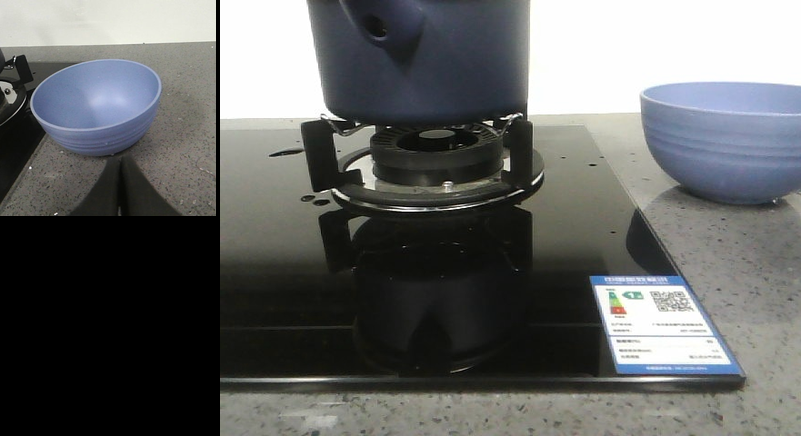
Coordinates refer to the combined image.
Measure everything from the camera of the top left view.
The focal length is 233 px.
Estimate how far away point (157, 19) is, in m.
0.51
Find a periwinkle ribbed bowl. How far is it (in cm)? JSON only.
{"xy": [96, 105], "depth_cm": 33.8}
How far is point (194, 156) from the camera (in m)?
0.27
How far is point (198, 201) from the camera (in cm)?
22.7
